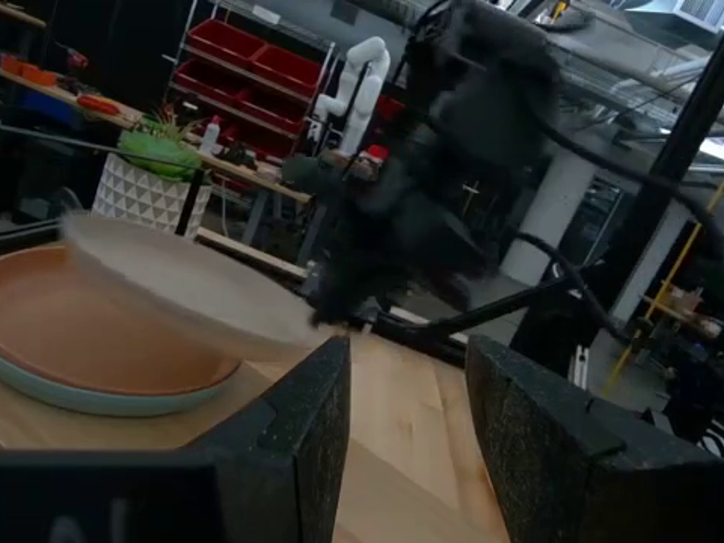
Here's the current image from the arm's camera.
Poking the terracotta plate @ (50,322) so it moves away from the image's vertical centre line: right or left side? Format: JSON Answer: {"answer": "right"}
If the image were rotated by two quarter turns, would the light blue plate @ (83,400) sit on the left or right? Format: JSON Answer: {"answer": "right"}
